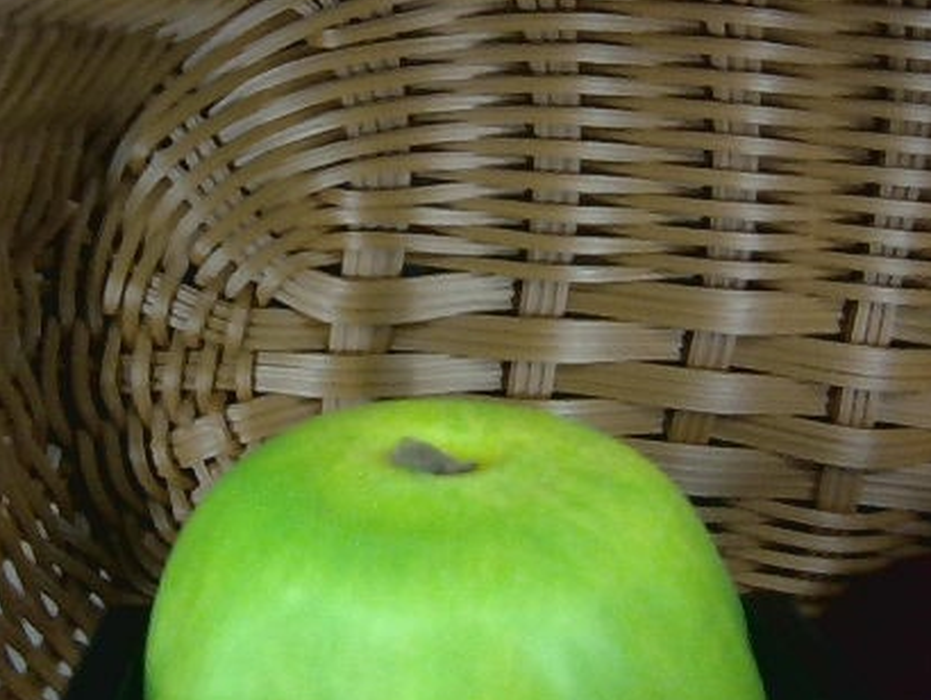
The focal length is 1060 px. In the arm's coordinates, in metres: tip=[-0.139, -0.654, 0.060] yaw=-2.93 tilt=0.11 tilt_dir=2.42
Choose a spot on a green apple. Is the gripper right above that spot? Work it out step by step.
Green apple: at (432, 596)
Where the gripper would land: (407, 500)
Gap right in the image ≈ -0.006 m (measured in the arm's xy plane; from this camera angle, the point appears right of the landing spot)
Gap up in the image ≈ 0.026 m (measured in the arm's xy plane; from this camera angle, the point appears below the landing spot)
Image right, in the arm's axes = (cos(yaw), sin(yaw)) = (cos(-2.93), sin(-2.93)) = (-0.978, -0.210)
Image up, in the arm's axes = (-sin(yaw), cos(yaw)) = (0.210, -0.978)
Move = gap right · image right + gap up · image up = -0.006 · (-0.978, -0.210) + 0.026 · (0.210, -0.978) = (0.011, -0.024) m
New position = tip + move = (-0.139, -0.654) + (0.011, -0.024) = (-0.128, -0.678) m
Distance to move = √(0.011² + (-0.024)²) = 0.026 m
Lined up (within 0.02 m)? 0.026 ≥ 0.02, so no
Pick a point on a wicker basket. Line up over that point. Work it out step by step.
Wicker basket: at (264, 67)
Where the gripper would land: (407, 500)
Gap right in the image ≈ -0.025 m
Gap up in the image ≈ 0.084 m
Image right, in the arm's axes = (cos(yaw), sin(yaw)) = (cos(-2.93), sin(-2.93)) = (-0.978, -0.210)
Image up, in the arm's axes = (-sin(yaw), cos(yaw)) = (0.210, -0.978)
Move = gap right · image right + gap up · image up = -0.025 · (-0.978, -0.210) + 0.084 · (0.210, -0.978) = (0.042, -0.077) m
New position = tip + move = (-0.139, -0.654) + (0.042, -0.077) = (-0.097, -0.731) m
Distance to move = √(0.042² + (-0.077)²) = 0.088 m
Lined up before moving (within 0.02 m)? 0.088 ≥ 0.02, so no
